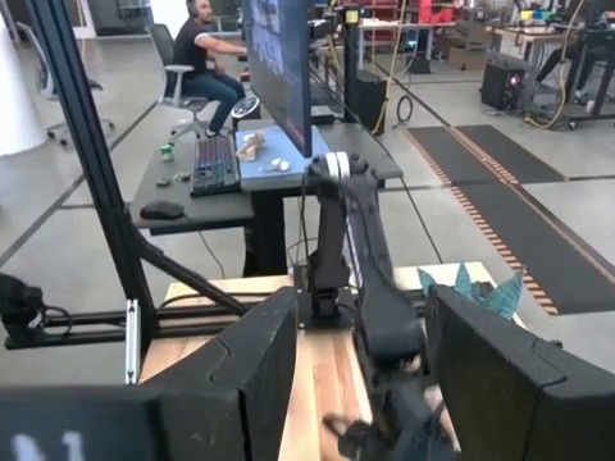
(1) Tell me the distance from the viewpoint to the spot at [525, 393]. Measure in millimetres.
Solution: Somewhere near 61 mm.
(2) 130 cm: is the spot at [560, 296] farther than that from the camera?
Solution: yes
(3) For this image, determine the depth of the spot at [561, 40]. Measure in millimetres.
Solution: That's 4622 mm.
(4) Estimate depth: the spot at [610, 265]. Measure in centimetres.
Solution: Somewhere near 243.0 cm.
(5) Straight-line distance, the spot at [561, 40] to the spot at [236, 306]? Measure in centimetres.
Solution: Approximately 540.0 cm.
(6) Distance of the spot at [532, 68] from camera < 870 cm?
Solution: yes
